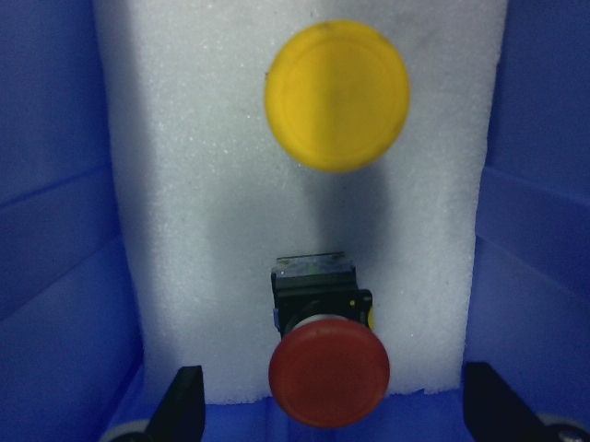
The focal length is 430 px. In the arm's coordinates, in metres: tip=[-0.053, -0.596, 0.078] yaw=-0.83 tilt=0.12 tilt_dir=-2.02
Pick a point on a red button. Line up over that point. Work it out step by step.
Red button: at (329, 371)
Where the gripper would land: (330, 375)
Offset right in the image ≈ -0.004 m
Offset up in the image ≈ 0.018 m
Image right, in the arm's axes = (cos(yaw), sin(yaw)) = (cos(-0.83), sin(-0.83)) = (0.675, -0.738)
Image up, in the arm's axes = (-sin(yaw), cos(yaw)) = (0.738, 0.675)
Move = offset right · image right + offset up · image up = -0.004 · (0.675, -0.738) + 0.018 · (0.738, 0.675) = (0.011, 0.015) m
Goal = tip + move = (-0.053, -0.596) + (0.011, 0.015) = (-0.042, -0.581) m
Length of the move = √(0.011² + 0.015²) = 0.019 m
Already lined up (within 0.02 m)? 0.019 < 0.02, so yes
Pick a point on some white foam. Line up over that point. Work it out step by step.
White foam: at (185, 231)
Where the gripper would land: (330, 375)
Offset right in the image ≈ -0.061 m
Offset up in the image ≈ 0.046 m
Image right, in the arm's axes = (cos(yaw), sin(yaw)) = (cos(-0.83), sin(-0.83)) = (0.675, -0.738)
Image up, in the arm's axes = (-sin(yaw), cos(yaw)) = (0.738, 0.675)
Move = offset right · image right + offset up · image up = -0.061 · (0.675, -0.738) + 0.046 · (0.738, 0.675) = (-0.007, 0.076) m
Goal = tip + move = (-0.053, -0.596) + (-0.007, 0.076) = (-0.060, -0.520) m
Length of the move = √((-0.007)² + 0.076²) = 0.076 m
Already lined up (within 0.02 m)? 0.076 ≥ 0.02, so no
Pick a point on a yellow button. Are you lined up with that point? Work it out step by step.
Yellow button: at (336, 95)
Where the gripper would land: (330, 375)
Offset right in the image ≈ -0.002 m
Offset up in the image ≈ 0.099 m
Image right, in the arm's axes = (cos(yaw), sin(yaw)) = (cos(-0.83), sin(-0.83)) = (0.675, -0.738)
Image up, in the arm's axes = (-sin(yaw), cos(yaw)) = (0.738, 0.675)
Move = offset right · image right + offset up · image up = -0.002 · (0.675, -0.738) + 0.099 · (0.738, 0.675) = (0.072, 0.068) m
Goal = tip + move = (-0.053, -0.596) + (0.072, 0.068) = (0.019, -0.528) m
Length of the move = √(0.072² + 0.068²) = 0.099 m
Lined up (within 0.02 m)? 0.099 ≥ 0.02, so no
